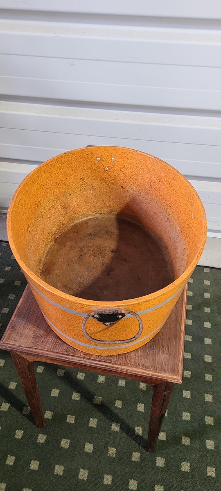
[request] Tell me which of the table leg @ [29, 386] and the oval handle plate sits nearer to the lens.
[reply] oval handle plate
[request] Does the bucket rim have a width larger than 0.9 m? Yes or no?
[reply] No.
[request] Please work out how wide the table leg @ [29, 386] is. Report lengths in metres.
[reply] 0.041
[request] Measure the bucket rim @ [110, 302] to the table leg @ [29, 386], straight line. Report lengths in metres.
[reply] 0.579
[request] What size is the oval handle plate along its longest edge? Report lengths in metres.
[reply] 0.119
